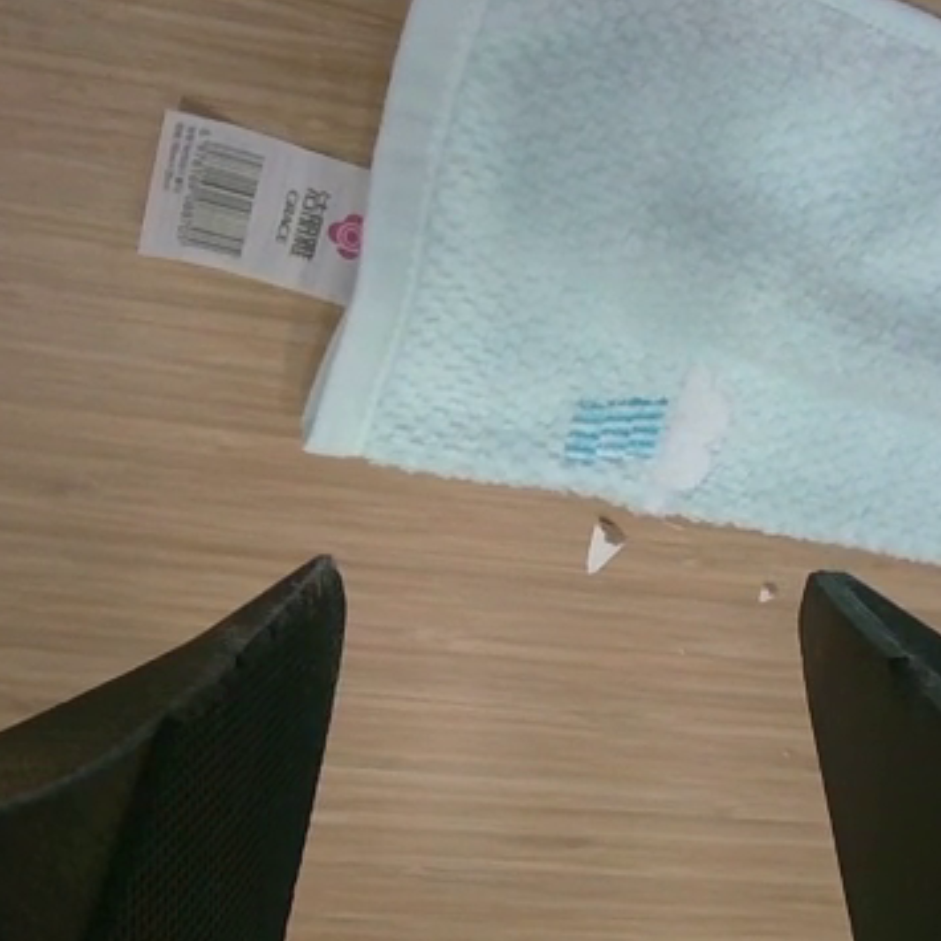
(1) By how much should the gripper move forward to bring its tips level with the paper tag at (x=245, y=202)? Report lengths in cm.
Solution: Around 9.1cm to go.
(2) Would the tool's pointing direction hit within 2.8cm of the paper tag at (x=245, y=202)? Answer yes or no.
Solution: no
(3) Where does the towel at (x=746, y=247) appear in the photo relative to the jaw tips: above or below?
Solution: The towel at (x=746, y=247) appears above the jaw tips in the photo.
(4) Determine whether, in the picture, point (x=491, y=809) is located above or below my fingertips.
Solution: In the picture, point (x=491, y=809) is below the fingertips.
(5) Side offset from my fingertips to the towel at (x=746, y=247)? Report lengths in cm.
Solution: Just about 3.5cm to the right.
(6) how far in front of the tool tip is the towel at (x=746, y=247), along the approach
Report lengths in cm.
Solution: About 9.6cm along the axis.
